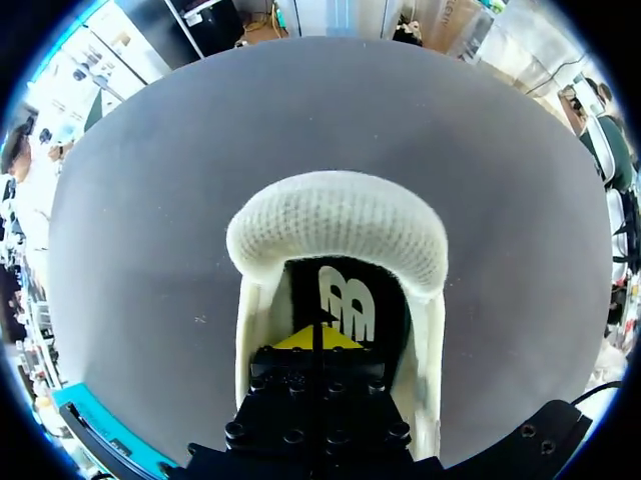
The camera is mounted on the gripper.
Operator: The surface at 150,240 — depth?
Robot: 16.3 cm.
Operator: Estimate the distance that separates the surface at 173,249 and the surface at 437,126.
Robot: 26.8 cm.
Operator: Find the distance between the surface at 208,369 and the surface at 150,240.
Robot: 13.6 cm.
Operator: In the actual world, the surface at 235,167 is how far from the surface at 206,363?
Robot: 17.4 cm.
Operator: I'd like the distance from the camera to the surface at 235,167.
Robot: 16.2 cm.
